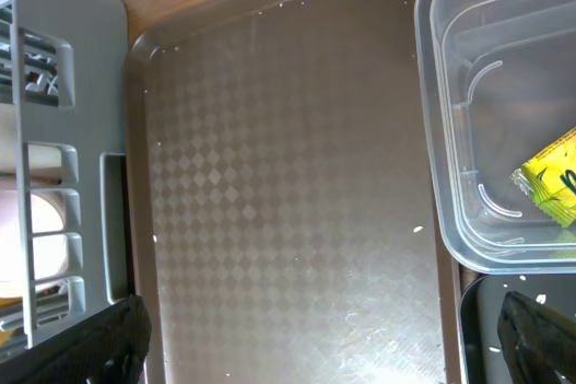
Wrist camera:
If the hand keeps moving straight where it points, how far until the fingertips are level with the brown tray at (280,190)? approx. 0.200 meters
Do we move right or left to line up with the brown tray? left
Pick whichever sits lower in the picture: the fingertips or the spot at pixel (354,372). the spot at pixel (354,372)
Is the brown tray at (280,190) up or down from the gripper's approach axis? down
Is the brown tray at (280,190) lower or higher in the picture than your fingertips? higher
